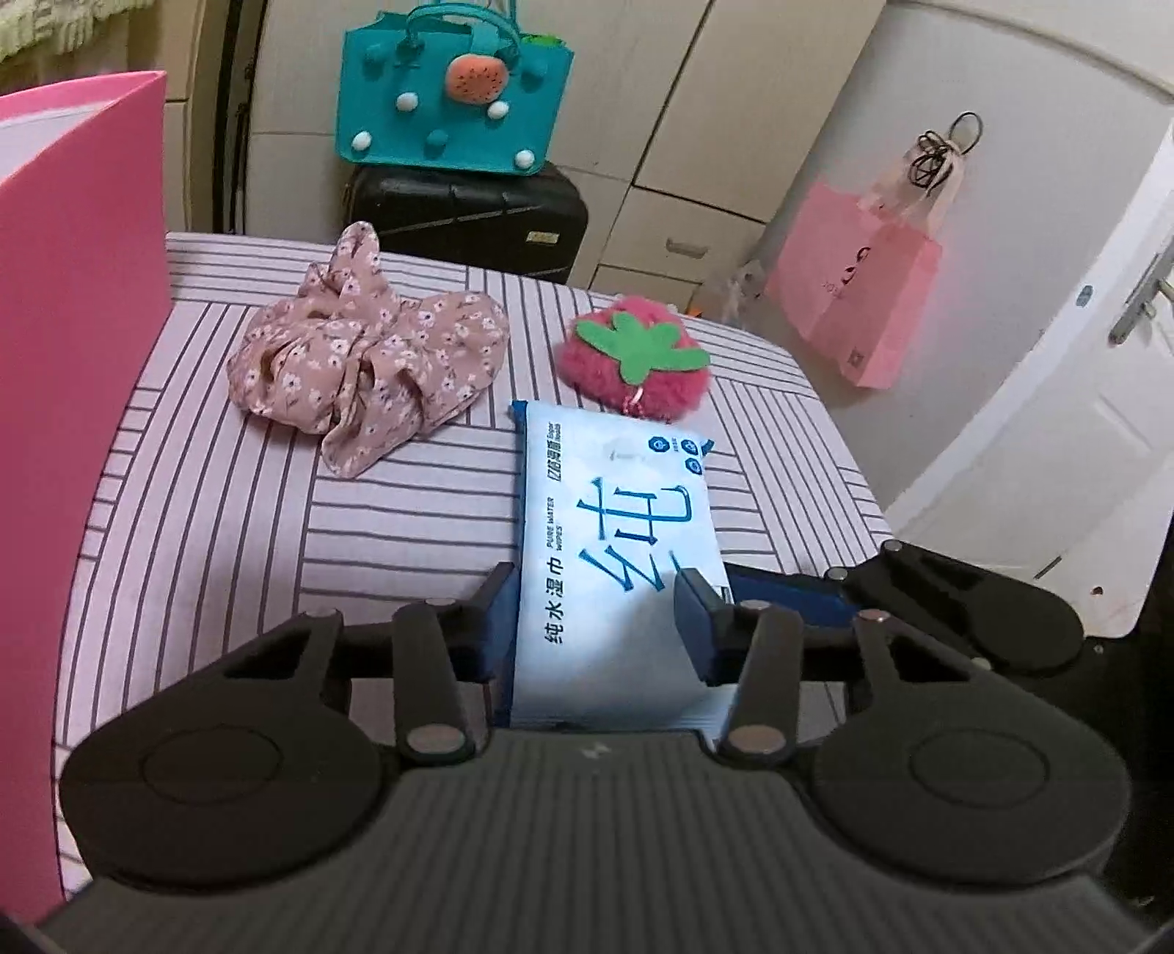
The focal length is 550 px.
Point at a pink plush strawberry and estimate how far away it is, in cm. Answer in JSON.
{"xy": [639, 360], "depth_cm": 22.6}
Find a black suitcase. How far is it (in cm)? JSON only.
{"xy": [470, 213], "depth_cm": 68.4}
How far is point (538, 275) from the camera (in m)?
0.798
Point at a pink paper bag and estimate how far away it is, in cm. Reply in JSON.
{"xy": [859, 294], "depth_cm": 76.5}
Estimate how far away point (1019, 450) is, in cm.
69.8
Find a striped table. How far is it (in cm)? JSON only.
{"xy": [221, 529], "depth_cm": 14.0}
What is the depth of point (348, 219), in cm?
66.2
